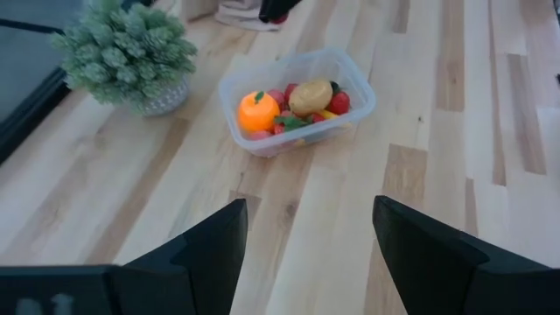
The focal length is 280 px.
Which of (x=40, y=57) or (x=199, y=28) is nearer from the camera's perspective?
(x=199, y=28)

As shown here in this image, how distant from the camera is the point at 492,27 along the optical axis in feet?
1.517

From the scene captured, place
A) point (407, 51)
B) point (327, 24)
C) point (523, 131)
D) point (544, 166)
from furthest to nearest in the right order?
1. point (327, 24)
2. point (407, 51)
3. point (523, 131)
4. point (544, 166)

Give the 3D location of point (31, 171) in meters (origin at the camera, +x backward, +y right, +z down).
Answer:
(-0.374, -0.335, 0.015)

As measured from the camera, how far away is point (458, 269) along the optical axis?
2.39 inches

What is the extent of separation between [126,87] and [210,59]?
0.175 meters

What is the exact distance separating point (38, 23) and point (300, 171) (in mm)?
2895

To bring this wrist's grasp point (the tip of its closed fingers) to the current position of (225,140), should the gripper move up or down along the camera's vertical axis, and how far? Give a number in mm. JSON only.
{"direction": "up", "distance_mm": 46}

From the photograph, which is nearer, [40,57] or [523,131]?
[523,131]

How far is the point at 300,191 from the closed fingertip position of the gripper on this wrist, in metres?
0.227

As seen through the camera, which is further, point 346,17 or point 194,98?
point 346,17

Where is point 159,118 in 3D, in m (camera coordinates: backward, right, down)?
(-0.408, -0.178, -0.061)

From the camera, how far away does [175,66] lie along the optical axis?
348 mm

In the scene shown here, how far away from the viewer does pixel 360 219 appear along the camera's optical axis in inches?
12.32

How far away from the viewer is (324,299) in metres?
0.274

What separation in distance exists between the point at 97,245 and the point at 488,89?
1.777ft

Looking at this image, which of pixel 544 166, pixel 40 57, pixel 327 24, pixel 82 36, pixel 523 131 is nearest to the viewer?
pixel 82 36

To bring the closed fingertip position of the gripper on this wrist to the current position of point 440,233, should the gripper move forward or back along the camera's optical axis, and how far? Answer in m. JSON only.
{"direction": "back", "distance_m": 0.036}

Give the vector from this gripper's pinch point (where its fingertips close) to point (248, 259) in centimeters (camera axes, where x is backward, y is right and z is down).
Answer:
(-18.9, -4.6, 8.5)

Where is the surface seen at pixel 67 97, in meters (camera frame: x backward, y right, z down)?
(-0.443, -0.339, -0.100)

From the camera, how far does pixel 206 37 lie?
49.9 cm

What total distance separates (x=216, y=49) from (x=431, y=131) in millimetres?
360

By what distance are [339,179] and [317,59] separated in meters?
0.170

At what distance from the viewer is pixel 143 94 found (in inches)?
13.26

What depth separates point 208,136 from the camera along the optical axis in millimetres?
386

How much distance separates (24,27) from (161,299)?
310.9 centimetres

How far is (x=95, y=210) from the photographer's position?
0.339 metres
